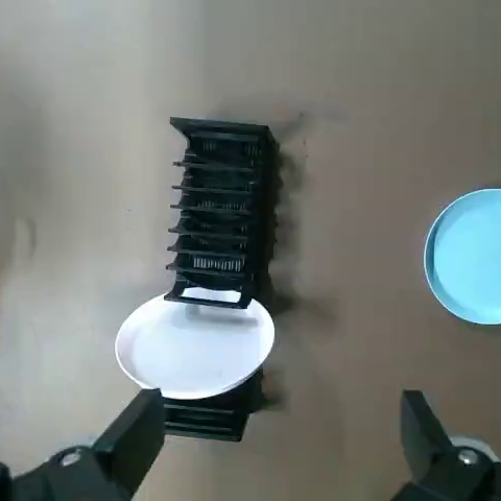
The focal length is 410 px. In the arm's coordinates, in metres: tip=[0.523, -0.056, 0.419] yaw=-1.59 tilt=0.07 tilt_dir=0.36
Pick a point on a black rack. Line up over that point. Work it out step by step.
Black rack: at (221, 199)
Going straight down, the gripper lands at: (309, 275)
Offset right in the image ~ -0.114 m
Offset up in the image ~ 0.105 m
Image right, in the arm's axes = (cos(yaw), sin(yaw)) = (cos(-1.59), sin(-1.59)) = (-0.019, -1.000)
Image up, in the arm's axes = (-sin(yaw), cos(yaw)) = (1.000, -0.019)
Move = offset right * image right + offset up * image up = -0.114 * (-0.019, -1.000) + 0.105 * (1.000, -0.019) = (0.107, 0.112) m
Goal = tip + move = (0.523, -0.056) + (0.107, 0.112) = (0.630, 0.056) m
Distance to move = sqrt(0.107**2 + 0.112**2) = 0.155 m
Already lined up (within 0.02 m)? 0.155 >= 0.02, so no
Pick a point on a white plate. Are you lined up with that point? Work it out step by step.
White plate: at (195, 347)
Going straight down, the gripper lands at: (309, 275)
Offset right in the image ~ -0.140 m
Offset up in the image ~ -0.079 m
Image right, in the arm's axes = (cos(yaw), sin(yaw)) = (cos(-1.59), sin(-1.59)) = (-0.019, -1.000)
Image up, in the arm's axes = (-sin(yaw), cos(yaw)) = (1.000, -0.019)
Move = offset right * image right + offset up * image up = -0.140 * (-0.019, -1.000) + (-0.079) * (1.000, -0.019) = (-0.076, 0.142) m
Goal = tip + move = (0.523, -0.056) + (-0.076, 0.142) = (0.447, 0.086) m
Distance to move = sqrt((-0.076)**2 + 0.142**2) = 0.161 m
Lined up (within 0.02 m)? 0.161 >= 0.02, so no
